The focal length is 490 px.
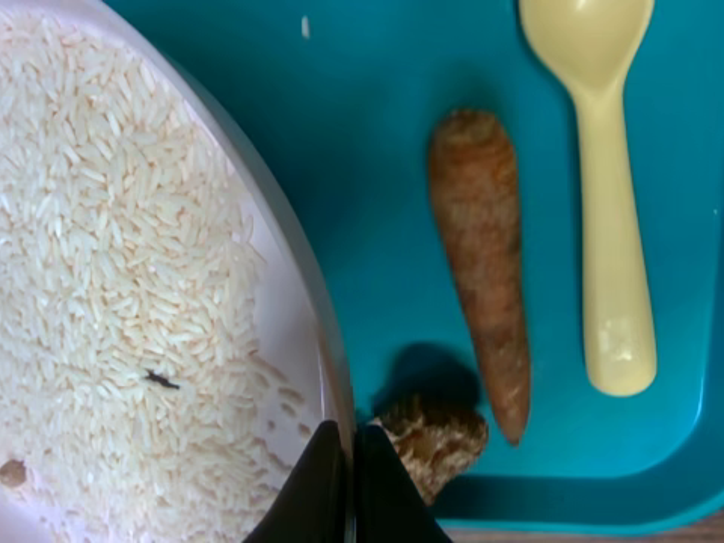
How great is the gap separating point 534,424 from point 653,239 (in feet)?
0.27

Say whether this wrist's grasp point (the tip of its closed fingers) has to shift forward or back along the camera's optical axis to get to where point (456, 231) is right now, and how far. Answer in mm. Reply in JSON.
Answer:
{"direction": "forward", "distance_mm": 50}

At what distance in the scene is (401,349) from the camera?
0.19 m

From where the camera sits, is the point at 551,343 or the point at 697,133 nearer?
the point at 697,133

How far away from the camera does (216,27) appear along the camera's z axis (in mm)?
160

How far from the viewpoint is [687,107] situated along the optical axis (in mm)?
144

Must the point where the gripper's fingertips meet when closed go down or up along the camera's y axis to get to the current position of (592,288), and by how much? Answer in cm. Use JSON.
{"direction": "up", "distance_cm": 2.8}

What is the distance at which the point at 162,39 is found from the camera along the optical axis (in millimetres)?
165

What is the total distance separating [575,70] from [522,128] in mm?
23

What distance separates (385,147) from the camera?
0.16 meters

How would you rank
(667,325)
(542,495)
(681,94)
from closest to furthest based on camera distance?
1. (681,94)
2. (667,325)
3. (542,495)

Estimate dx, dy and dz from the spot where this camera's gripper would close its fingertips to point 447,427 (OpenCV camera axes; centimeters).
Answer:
(3.4, 2.2, 8.1)

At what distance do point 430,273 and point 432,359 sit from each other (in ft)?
0.12

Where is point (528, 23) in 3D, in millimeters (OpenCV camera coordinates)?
(46, -69, 137)

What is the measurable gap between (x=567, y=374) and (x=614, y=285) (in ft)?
0.14

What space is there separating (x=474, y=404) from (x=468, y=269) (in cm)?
7.0

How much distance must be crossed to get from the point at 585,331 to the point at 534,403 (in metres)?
0.04

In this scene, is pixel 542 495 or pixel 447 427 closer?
pixel 447 427

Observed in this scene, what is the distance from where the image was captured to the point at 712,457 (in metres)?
0.18

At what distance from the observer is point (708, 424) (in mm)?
176

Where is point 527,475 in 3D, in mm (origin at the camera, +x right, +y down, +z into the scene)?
(68, 84, 202)

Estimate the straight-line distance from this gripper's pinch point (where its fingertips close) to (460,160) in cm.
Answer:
8.2

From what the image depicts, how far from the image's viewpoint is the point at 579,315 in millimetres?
173

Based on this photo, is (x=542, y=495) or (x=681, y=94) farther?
(x=542, y=495)

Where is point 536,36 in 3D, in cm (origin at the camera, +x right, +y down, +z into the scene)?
(4.9, -6.5, 13.7)

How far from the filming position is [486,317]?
0.16 m

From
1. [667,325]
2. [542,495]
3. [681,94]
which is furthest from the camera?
[542,495]
